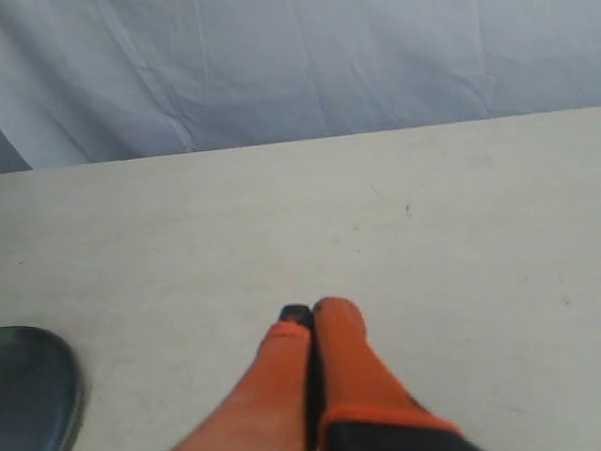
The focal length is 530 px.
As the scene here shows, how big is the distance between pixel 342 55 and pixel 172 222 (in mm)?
332

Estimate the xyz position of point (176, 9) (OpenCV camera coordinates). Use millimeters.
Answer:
(-176, -308, 749)

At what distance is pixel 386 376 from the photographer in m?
0.09

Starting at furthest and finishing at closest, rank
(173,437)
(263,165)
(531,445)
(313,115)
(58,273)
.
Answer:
(313,115), (263,165), (58,273), (173,437), (531,445)

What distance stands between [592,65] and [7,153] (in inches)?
36.70

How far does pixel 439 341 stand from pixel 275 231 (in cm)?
22.2

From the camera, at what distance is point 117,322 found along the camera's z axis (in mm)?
507

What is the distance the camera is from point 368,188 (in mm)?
581

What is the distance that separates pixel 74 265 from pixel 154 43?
0.38 meters

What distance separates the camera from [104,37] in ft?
2.66

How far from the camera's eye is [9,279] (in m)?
0.61

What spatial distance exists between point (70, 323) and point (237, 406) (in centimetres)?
49.7

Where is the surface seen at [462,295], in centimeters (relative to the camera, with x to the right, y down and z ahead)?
(13.0, 5.6, 43.0)

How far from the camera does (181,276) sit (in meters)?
0.54

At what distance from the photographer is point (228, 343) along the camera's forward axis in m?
0.45

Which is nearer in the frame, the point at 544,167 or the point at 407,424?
the point at 407,424

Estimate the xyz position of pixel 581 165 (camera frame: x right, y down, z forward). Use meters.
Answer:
(0.277, -0.059, 0.524)

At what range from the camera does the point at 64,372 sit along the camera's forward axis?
1.484 feet

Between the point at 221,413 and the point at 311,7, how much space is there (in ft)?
2.30

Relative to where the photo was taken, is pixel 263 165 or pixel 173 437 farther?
pixel 263 165

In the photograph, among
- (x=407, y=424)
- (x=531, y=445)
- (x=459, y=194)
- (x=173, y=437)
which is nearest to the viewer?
(x=407, y=424)

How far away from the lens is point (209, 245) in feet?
1.87

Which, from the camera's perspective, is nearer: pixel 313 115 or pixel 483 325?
pixel 483 325
